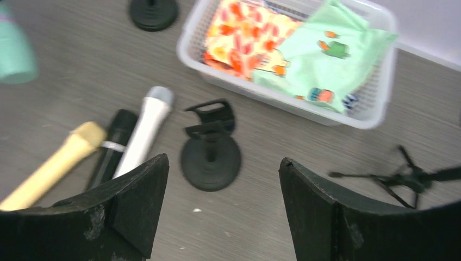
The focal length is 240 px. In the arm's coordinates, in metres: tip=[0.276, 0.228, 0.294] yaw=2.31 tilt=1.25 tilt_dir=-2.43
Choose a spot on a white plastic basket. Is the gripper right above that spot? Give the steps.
White plastic basket: at (380, 103)
Spot straight below the gripper: (215, 201)
Error right in the picture ≈ 0.261 m
Error up in the picture ≈ 0.141 m
Picture right, in the arm's axes = (cos(yaw), sin(yaw)) = (cos(2.31), sin(2.31)) = (-0.674, 0.739)
Picture up, in the arm's axes = (-sin(yaw), cos(yaw)) = (-0.739, -0.674)
Move = error right · picture right + error up · picture up = 0.261 · (-0.674, 0.739) + 0.141 · (-0.739, -0.674) = (-0.280, 0.098) m
New position = tip + move = (0.276, 0.228) + (-0.280, 0.098) = (-0.004, 0.326) m
Distance to move = √((-0.280)² + 0.098²) = 0.297 m
Lined up (within 0.02 m)? 0.297 ≥ 0.02, so no
